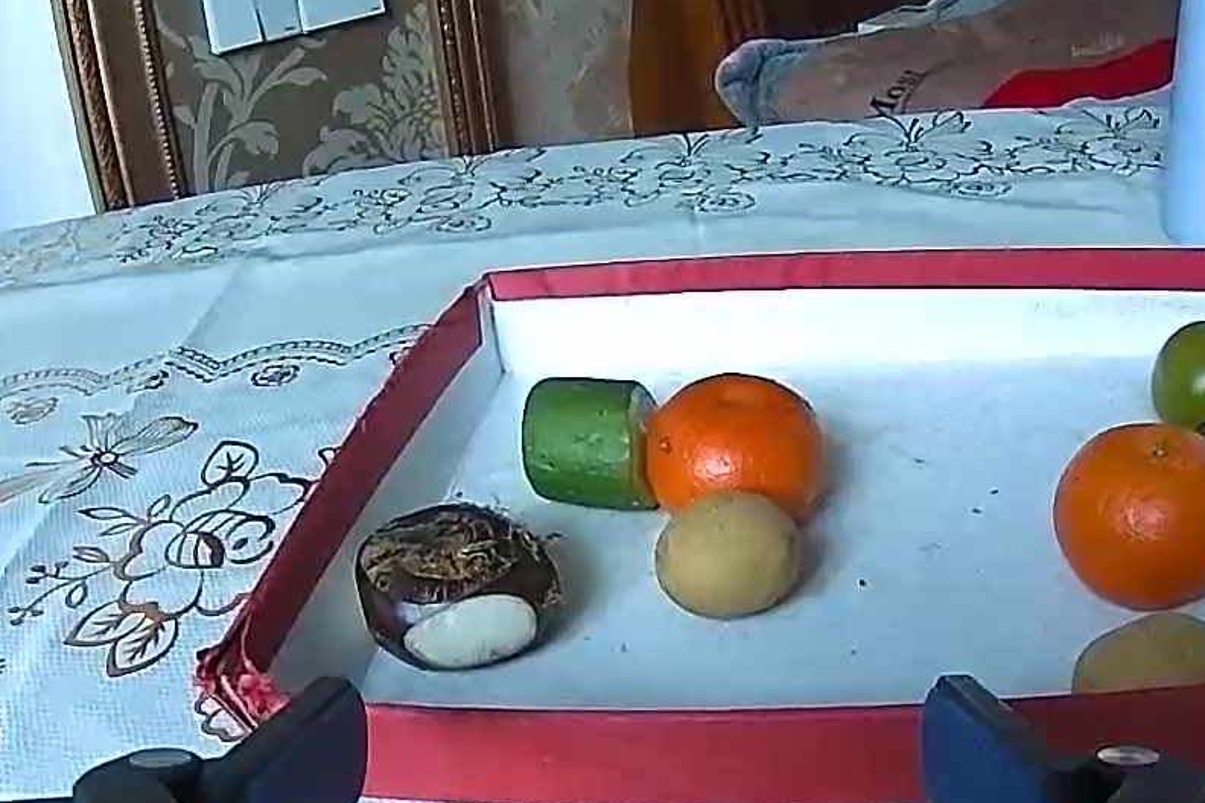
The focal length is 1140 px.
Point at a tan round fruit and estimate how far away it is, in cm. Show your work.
Location: (729, 554)
Opposite edges: (654, 555), (801, 555)
Size in pixels = 801 − 654 = 147 px
Actual size ≈ 3.1 cm
Distance from the camera = focal length × actual size ÷ size in pixels = 1140 × 3.1 ÷ 147 = 24.0 cm
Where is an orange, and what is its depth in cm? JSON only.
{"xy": [1152, 505], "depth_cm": 22.2}
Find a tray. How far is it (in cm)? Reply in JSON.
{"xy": [957, 376], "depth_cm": 33.8}
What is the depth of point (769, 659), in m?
0.238
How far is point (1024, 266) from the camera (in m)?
0.339
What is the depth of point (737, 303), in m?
0.352
